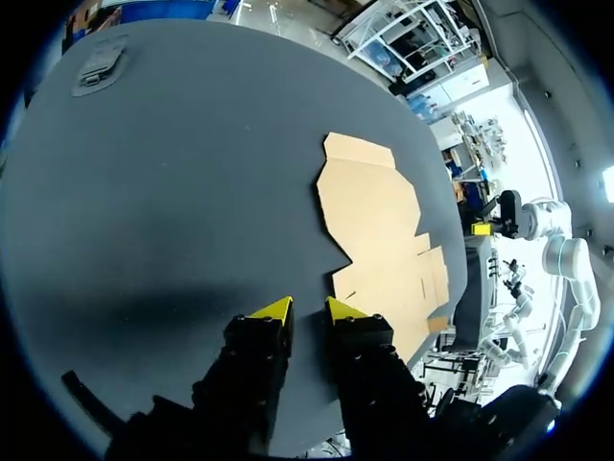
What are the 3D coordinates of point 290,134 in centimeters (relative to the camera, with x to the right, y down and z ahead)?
(-2.3, -11.1, 23.1)

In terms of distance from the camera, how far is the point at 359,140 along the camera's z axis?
302mm

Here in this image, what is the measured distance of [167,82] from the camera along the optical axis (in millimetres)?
147

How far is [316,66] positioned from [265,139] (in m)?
0.239

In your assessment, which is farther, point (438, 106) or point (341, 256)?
point (438, 106)

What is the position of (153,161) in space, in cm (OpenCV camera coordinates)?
(-14.0, -5.7, 13.6)

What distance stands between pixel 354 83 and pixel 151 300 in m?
0.514

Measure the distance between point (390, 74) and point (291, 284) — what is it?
3585mm

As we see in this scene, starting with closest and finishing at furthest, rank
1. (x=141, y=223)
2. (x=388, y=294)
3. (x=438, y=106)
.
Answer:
(x=141, y=223) < (x=388, y=294) < (x=438, y=106)

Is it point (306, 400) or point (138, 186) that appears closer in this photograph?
point (138, 186)

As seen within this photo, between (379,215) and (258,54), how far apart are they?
0.326 meters

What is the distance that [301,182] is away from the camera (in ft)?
0.740

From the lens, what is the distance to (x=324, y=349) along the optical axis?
197 millimetres

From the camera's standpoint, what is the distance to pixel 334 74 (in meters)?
0.333

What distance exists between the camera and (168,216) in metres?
0.140

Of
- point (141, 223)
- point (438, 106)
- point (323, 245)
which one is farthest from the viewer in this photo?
point (438, 106)

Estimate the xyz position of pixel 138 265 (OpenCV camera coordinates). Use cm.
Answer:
(-13.6, 3.2, 11.7)

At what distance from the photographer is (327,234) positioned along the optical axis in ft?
0.760

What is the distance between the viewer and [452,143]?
2909 mm

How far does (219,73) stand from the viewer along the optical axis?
188mm

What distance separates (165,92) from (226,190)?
0.476ft

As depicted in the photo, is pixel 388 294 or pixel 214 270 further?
pixel 388 294

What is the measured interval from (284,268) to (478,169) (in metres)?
4.491
